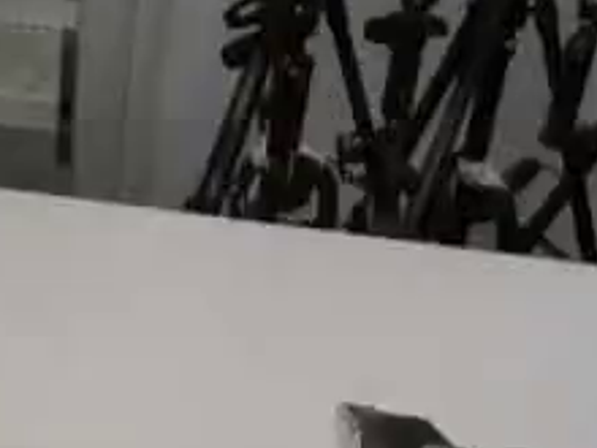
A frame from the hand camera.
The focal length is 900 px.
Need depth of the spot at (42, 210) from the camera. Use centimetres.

58.5 centimetres

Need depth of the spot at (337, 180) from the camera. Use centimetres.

122.9 centimetres

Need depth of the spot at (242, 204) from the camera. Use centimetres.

119.2 centimetres

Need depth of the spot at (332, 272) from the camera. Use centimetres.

57.1 centimetres

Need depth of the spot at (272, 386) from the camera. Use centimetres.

43.7 centimetres

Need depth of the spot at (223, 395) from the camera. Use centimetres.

42.1 centimetres

